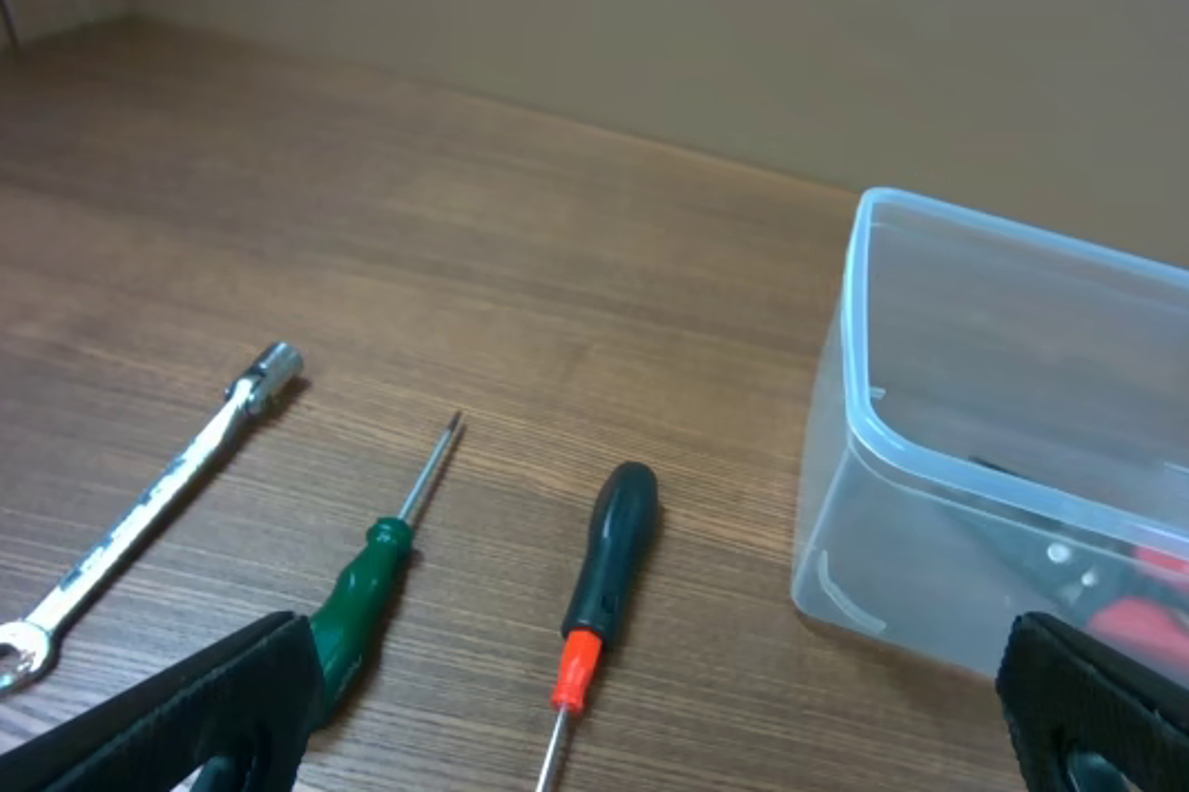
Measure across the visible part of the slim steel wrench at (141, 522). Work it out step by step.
True span ≈ 13.6 cm
Edge pixels: (15, 652), (302, 360)
Span in the image = √((302 − 15)² + (652 − 360)²) = 409 px
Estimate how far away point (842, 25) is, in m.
0.511
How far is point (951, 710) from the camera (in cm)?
24.7
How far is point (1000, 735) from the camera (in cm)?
24.3
